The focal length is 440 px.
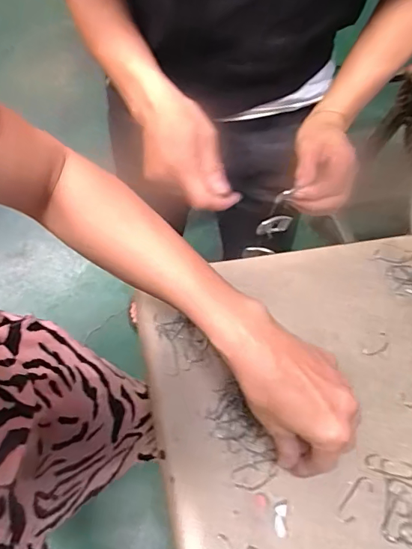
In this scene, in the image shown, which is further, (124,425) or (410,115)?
(410,115)

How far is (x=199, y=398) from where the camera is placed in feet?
1.393

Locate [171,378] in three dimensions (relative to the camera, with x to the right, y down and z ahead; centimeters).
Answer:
(-3.6, 9.7, 42.9)

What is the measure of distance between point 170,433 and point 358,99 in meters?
0.402

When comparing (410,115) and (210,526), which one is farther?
(410,115)

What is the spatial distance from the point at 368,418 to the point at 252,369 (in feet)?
0.592

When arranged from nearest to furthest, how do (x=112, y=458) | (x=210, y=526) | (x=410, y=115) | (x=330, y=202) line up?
(x=210, y=526) < (x=330, y=202) < (x=112, y=458) < (x=410, y=115)

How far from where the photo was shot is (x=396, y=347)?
477mm

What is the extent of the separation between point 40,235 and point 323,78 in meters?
1.015

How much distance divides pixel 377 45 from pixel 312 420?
406 millimetres

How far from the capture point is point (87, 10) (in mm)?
412

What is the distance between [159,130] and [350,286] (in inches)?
10.52

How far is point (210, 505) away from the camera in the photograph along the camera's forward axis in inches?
15.30

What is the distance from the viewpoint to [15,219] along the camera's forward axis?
1292mm

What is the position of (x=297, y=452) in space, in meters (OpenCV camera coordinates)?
(0.067, 0.133, 0.365)

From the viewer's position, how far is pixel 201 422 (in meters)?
0.417

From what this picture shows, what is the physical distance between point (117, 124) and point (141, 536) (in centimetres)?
91.2

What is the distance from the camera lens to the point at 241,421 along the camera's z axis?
16.60 inches

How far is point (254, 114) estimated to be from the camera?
53.8cm

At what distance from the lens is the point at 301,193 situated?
440 mm

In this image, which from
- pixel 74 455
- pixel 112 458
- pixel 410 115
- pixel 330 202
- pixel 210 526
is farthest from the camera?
pixel 410 115

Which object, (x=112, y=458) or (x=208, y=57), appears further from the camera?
(x=112, y=458)

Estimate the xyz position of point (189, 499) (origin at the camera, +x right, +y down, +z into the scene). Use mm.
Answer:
(-17, 184, 389)
